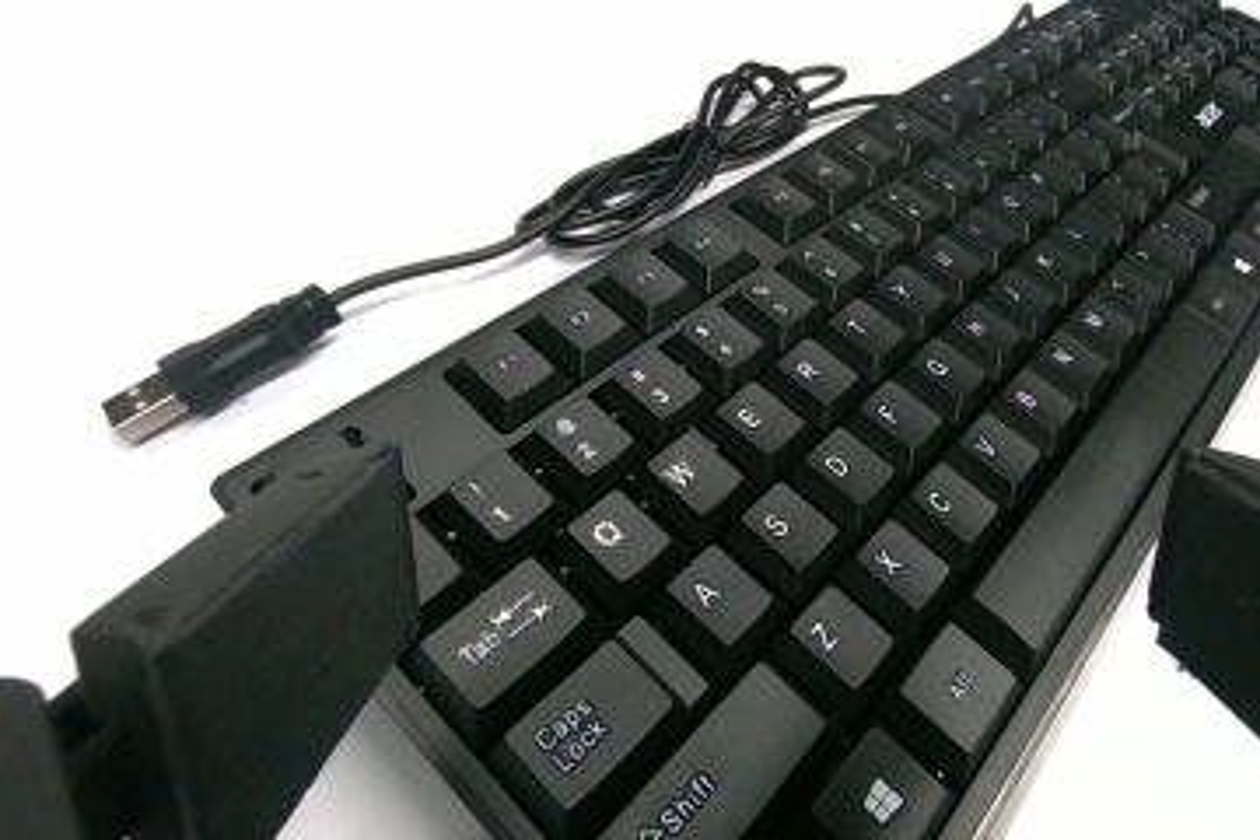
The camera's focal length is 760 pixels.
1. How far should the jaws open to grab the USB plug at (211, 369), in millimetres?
Maybe 13 millimetres.
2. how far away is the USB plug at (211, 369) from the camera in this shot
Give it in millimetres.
Close to 150 millimetres.
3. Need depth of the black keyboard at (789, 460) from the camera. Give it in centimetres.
The black keyboard at (789, 460) sits about 15.0 centimetres away.
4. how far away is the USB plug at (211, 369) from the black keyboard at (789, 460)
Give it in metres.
Looks like 0.116 metres.
